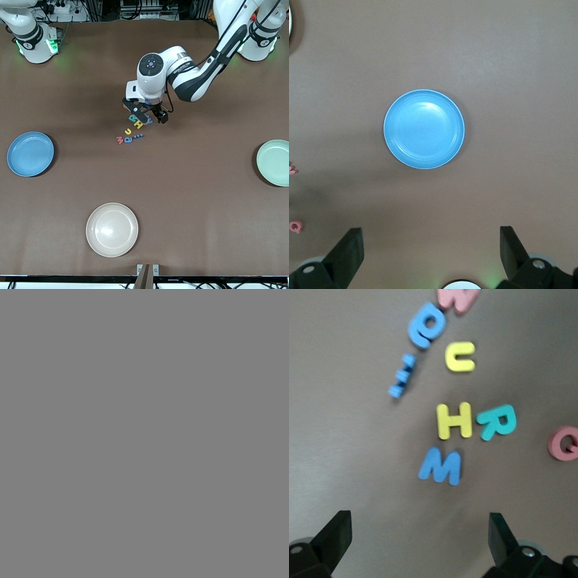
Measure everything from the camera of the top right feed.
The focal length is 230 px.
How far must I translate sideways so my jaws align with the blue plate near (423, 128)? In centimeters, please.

left 4.5 cm

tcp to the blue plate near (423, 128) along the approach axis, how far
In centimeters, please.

43.4 cm

